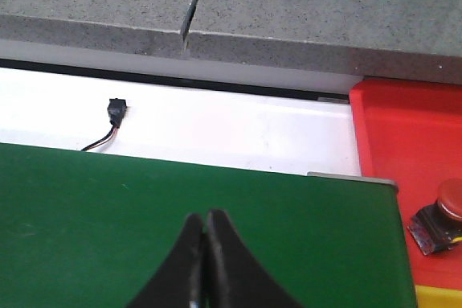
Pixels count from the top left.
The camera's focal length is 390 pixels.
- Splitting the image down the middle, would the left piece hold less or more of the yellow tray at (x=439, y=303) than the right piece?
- less
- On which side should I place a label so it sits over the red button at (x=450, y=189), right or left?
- right
